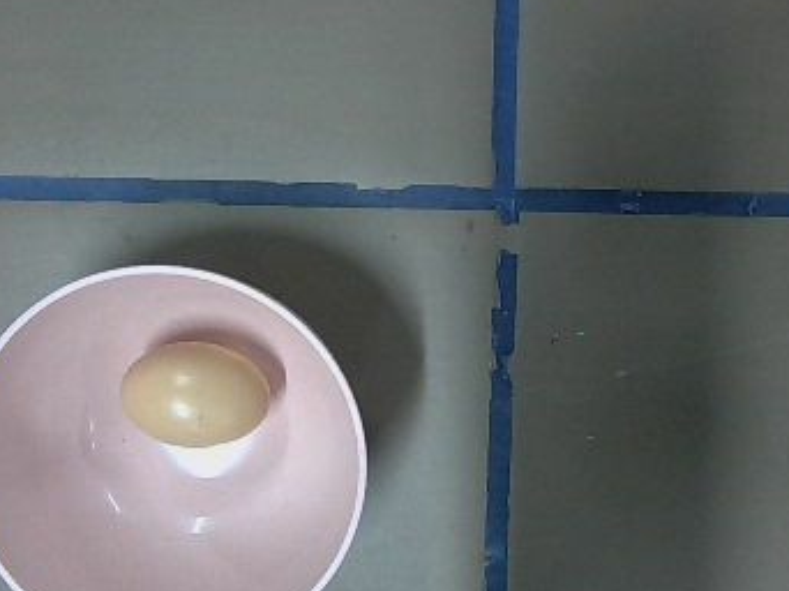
A gripper closing on the egg needs an opening of about 6 cm.
The egg lies at roughly 42 cm from the camera.
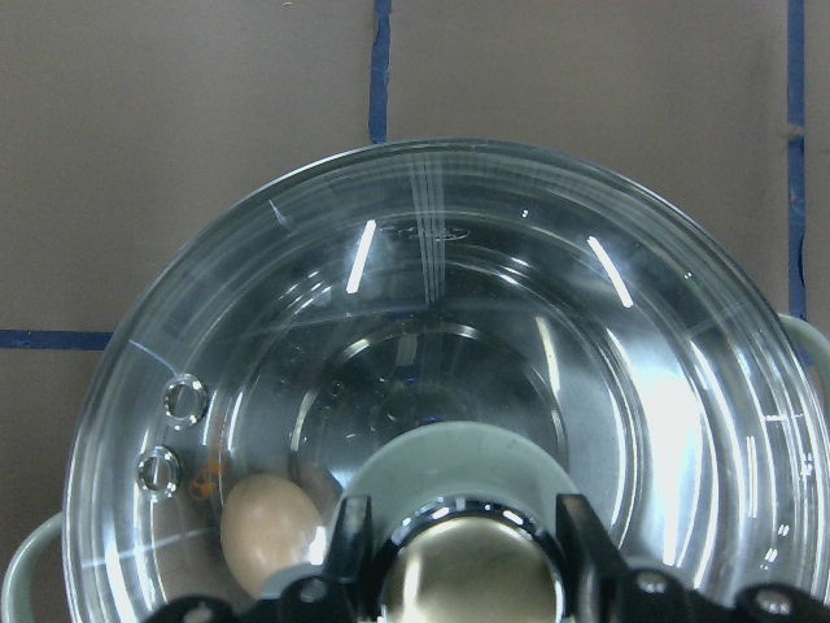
The egg lies at roughly 26 cm from the camera.
